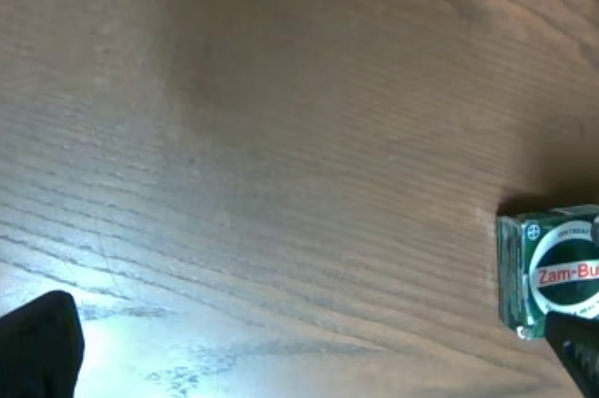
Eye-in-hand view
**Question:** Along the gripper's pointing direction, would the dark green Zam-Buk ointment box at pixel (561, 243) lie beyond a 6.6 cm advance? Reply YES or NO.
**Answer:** YES

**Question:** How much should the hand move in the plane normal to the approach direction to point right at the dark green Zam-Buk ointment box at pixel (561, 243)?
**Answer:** Shift 112 mm right and 110 mm down.

